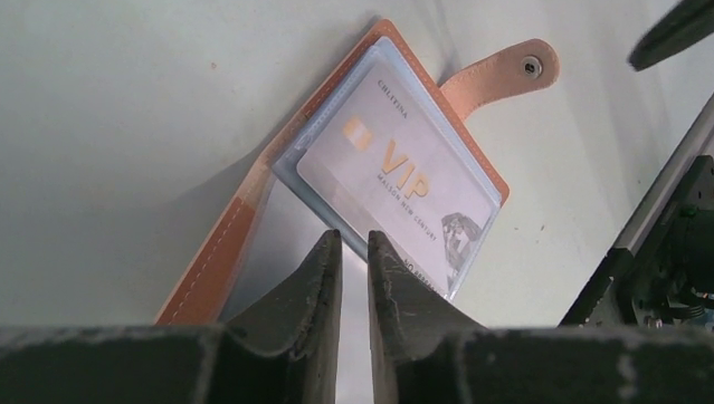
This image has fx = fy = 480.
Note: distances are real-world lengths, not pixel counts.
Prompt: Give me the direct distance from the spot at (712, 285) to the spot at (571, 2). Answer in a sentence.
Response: The distance is about 22.1 cm.

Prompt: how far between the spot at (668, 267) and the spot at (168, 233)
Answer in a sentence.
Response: The distance is about 34.6 cm.

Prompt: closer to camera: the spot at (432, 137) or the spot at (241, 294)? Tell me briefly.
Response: The spot at (241, 294).

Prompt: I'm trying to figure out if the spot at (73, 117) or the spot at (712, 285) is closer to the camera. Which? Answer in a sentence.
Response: The nearer one is the spot at (73, 117).

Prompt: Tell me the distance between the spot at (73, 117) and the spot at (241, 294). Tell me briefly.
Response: Somewhere around 6.7 cm.

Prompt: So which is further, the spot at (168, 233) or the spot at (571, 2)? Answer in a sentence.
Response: The spot at (571, 2) sits farther back.

